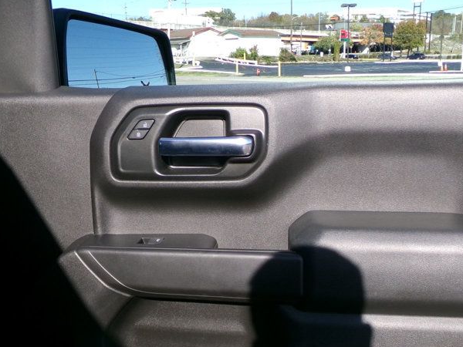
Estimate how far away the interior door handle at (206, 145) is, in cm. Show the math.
Endpoints: (158, 146), (254, 146)
Actual size ≈ 14.2 cm
Apparent size = 254 - 158 = 96 px
Focal length ≈ 550 px
Distance from the camera = focal length × actual size / apparent size = 550 × 14.2 / 96 = 81.4 cm
